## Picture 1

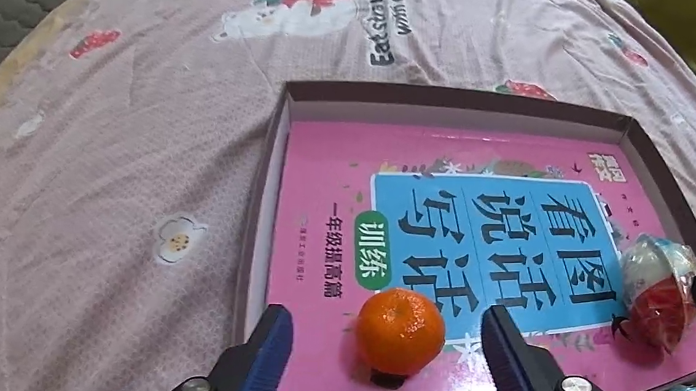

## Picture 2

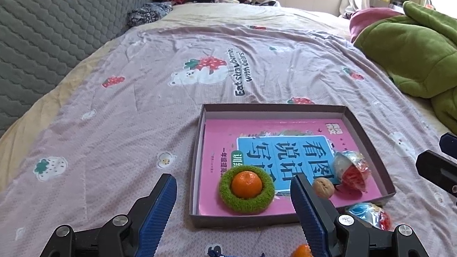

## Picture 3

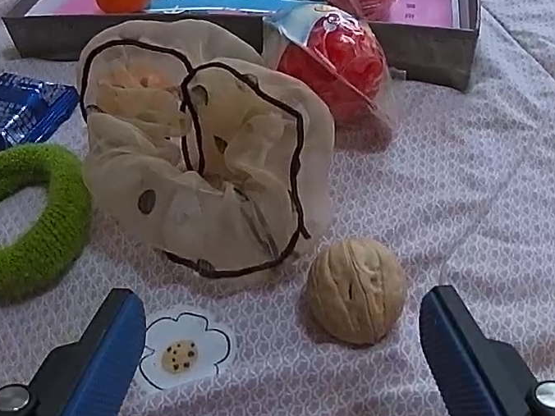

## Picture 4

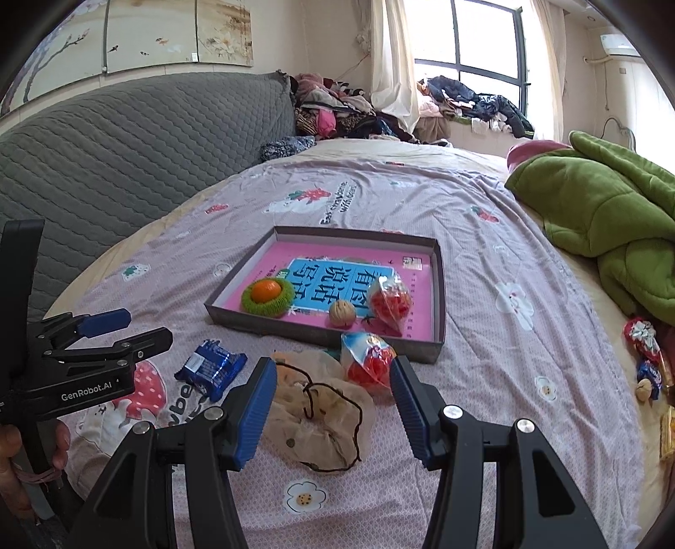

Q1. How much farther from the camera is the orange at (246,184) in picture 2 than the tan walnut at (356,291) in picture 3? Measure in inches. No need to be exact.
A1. 5 inches

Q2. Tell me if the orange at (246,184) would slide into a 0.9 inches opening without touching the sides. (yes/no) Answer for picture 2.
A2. no

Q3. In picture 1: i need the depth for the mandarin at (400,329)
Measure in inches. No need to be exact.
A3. 6 inches

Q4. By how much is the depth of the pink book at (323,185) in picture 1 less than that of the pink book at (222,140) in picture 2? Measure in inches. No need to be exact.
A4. 5 inches

